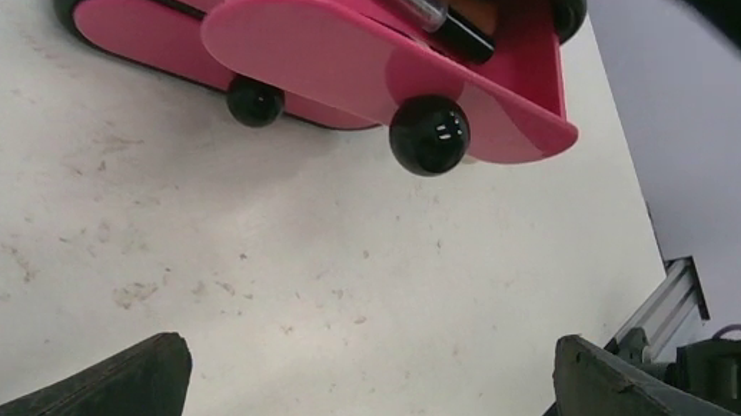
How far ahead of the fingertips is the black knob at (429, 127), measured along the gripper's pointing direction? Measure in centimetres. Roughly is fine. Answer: The black knob at (429, 127) is 10 centimetres ahead.
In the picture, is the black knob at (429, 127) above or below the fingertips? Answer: In the picture, the black knob at (429, 127) is above the fingertips.
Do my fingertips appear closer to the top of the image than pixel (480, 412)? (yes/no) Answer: Yes.
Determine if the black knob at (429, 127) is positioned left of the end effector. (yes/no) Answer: No.
